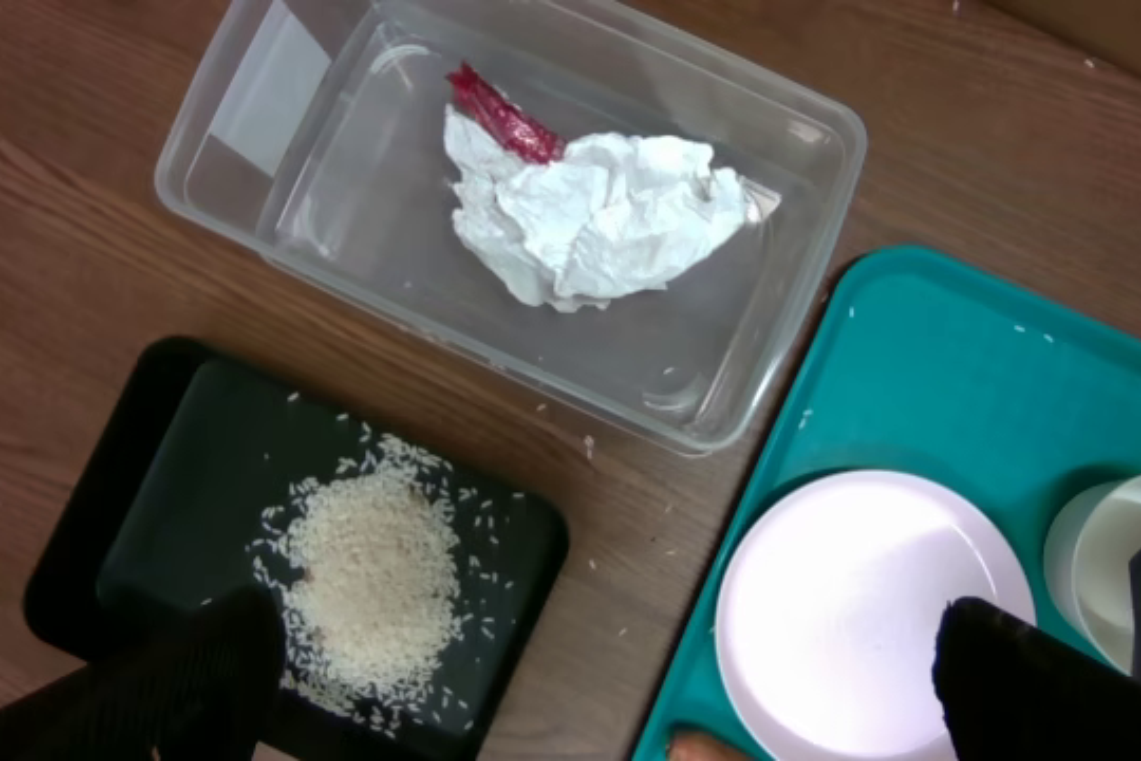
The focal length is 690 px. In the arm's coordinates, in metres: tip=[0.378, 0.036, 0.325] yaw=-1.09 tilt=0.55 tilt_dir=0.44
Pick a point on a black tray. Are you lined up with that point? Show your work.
Black tray: pixel (210, 442)
Going straight down, the gripper lands at: (595, 484)
Gap right in the picture ≈ -0.239 m
Gap up in the picture ≈ 0.022 m
Picture right, in the arm's axes = (cos(yaw), sin(yaw)) = (cos(-1.09), sin(-1.09)) = (0.462, -0.887)
Picture up, in the arm's axes = (-sin(yaw), cos(yaw)) = (0.887, 0.462)
Move = gap right · picture right + gap up · picture up = -0.239 · (0.462, -0.887) + 0.022 · (0.887, 0.462) = (-0.091, 0.222) m
New position = tip + move = (0.378, 0.036) + (-0.091, 0.222) = (0.287, 0.258) m
Distance to move = √((-0.091)² + 0.222²) = 0.240 m
Lined up (within 0.02 m)? 0.240 ≥ 0.02, so no
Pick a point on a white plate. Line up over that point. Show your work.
White plate: pixel (871, 548)
Going straight down, the gripper lands at: (595, 484)
Gap right in the picture ≈ 0.168 m
Gap up in the picture ≈ -0.036 m
Picture right, in the arm's axes = (cos(yaw), sin(yaw)) = (cos(-1.09), sin(-1.09)) = (0.462, -0.887)
Picture up, in the arm's axes = (-sin(yaw), cos(yaw)) = (0.887, 0.462)
Move = gap right · picture right + gap up · picture up = 0.168 · (0.462, -0.887) + (-0.036) · (0.887, 0.462) = (0.046, -0.166) m
New position = tip + move = (0.378, 0.036) + (0.046, -0.166) = (0.424, -0.130) m
Distance to move = √(0.046² + (-0.166)²) = 0.172 m
Lined up already (within 0.02 m)? 0.172 ≥ 0.02, so no
